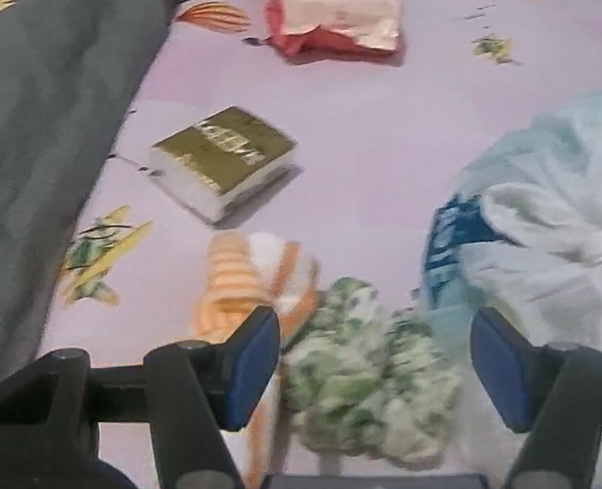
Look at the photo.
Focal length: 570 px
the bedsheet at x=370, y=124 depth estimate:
40.6 centimeters
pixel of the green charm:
not in frame
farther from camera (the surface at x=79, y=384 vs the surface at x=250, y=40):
the surface at x=250, y=40
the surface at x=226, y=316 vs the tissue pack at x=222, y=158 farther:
the tissue pack at x=222, y=158
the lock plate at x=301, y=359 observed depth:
lock plate not visible
